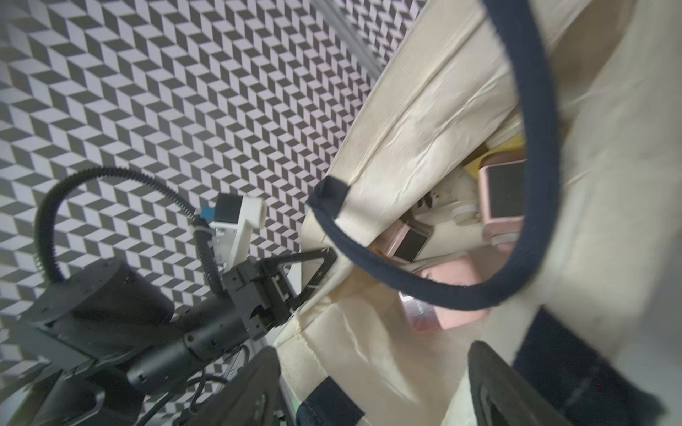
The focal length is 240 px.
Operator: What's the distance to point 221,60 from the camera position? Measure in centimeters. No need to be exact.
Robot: 51 centimeters
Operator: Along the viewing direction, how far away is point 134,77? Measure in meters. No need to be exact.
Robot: 0.44 meters
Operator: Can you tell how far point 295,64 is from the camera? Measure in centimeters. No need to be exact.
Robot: 59 centimeters
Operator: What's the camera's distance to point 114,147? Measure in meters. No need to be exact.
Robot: 0.45 meters
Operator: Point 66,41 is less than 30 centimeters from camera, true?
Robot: no
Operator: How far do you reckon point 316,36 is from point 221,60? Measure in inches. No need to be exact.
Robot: 9 inches
